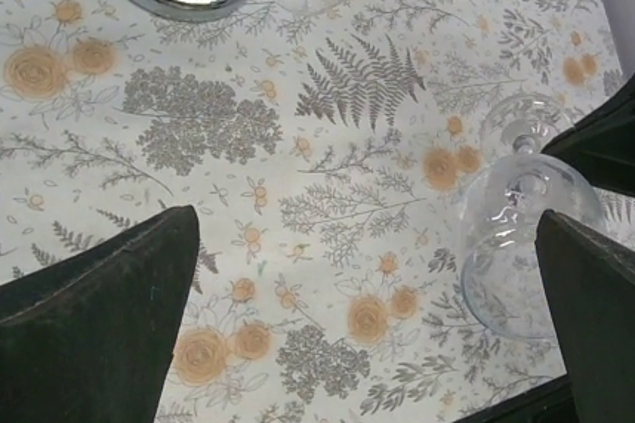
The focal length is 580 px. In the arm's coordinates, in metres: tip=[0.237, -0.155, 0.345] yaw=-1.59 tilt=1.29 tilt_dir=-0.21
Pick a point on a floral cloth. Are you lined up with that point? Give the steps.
Floral cloth: at (74, 113)
Spot straight below the gripper: (115, 313)
Error right in the image ≈ -0.050 m
Error up in the image ≈ 0.139 m
Image right, in the arm's axes = (cos(yaw), sin(yaw)) = (cos(-1.59), sin(-1.59)) = (-0.019, -1.000)
Image up, in the arm's axes = (-sin(yaw), cos(yaw)) = (1.000, -0.019)
Move = error right × image right + error up × image up = -0.050 × (-0.019, -1.000) + 0.139 × (1.000, -0.019) = (0.140, 0.047) m
Goal = tip + move = (0.237, -0.155) + (0.140, 0.047) = (0.377, -0.108) m
Length of the move = √(0.140² + 0.047²) = 0.148 m
Lined up (within 0.02 m)? 0.148 ≥ 0.02, so no
